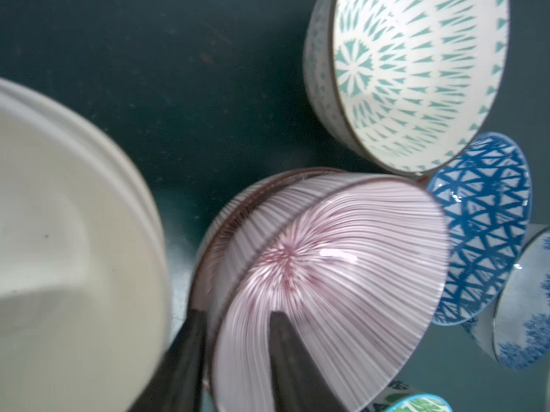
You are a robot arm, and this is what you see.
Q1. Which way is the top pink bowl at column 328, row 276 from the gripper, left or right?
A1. Right

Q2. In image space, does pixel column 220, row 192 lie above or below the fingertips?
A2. Above

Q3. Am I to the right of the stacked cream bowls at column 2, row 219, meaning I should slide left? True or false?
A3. True

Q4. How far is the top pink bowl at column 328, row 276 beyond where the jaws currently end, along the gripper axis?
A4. About 4.0 cm

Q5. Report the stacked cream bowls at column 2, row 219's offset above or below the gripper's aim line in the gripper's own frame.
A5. Up: 2.5 cm

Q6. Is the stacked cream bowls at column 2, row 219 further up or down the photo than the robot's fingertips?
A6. Up

